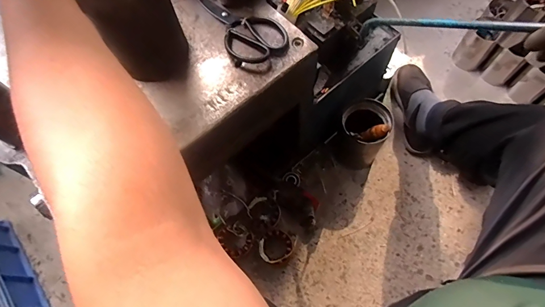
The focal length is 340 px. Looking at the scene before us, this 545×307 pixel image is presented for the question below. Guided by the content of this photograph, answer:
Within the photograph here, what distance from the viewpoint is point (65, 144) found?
0.180 meters

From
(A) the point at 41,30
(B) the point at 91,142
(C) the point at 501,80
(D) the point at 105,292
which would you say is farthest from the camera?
(C) the point at 501,80

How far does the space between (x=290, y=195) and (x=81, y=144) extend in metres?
0.706

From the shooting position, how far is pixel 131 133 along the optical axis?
7.61 inches

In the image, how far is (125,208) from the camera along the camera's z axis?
0.169m

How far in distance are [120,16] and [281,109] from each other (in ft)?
1.002

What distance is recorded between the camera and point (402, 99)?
968 mm

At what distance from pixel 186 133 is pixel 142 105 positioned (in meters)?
0.273

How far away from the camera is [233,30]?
0.553 metres

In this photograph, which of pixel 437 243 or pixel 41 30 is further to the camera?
pixel 437 243

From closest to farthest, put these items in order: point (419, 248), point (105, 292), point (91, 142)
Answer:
point (105, 292) → point (91, 142) → point (419, 248)

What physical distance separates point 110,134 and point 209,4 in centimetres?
46.6

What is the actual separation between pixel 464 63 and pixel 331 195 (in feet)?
1.939

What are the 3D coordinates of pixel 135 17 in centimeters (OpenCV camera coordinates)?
(-17.0, -16.8, 41.9)

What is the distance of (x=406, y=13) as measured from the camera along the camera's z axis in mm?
1202

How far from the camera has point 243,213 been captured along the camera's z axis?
32.81 inches

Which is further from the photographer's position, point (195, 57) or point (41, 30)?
point (195, 57)

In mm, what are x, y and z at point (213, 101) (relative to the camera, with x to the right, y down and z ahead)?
(-90, -79, 514)

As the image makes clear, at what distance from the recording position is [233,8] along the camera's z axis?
593 millimetres

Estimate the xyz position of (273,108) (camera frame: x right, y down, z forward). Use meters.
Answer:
(0.002, -0.081, 0.607)

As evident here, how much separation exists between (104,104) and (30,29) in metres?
0.092

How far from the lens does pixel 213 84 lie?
52.5 centimetres

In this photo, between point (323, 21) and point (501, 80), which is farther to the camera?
point (501, 80)
